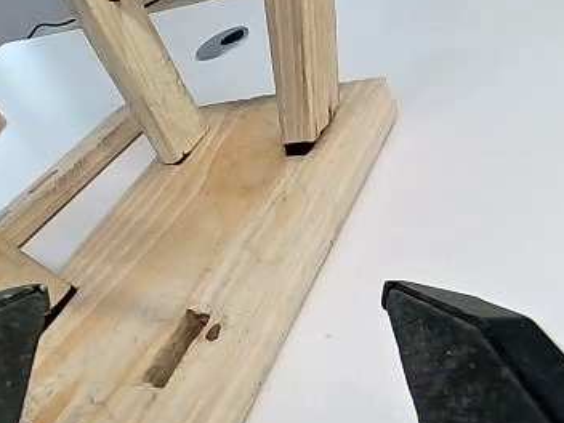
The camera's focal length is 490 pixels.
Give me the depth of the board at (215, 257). 22.2 centimeters
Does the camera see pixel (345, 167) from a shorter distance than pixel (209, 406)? no
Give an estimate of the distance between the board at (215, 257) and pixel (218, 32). 36.0 centimeters
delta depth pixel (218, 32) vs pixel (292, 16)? 29.8 centimeters
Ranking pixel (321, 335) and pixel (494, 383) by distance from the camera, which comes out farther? pixel (321, 335)
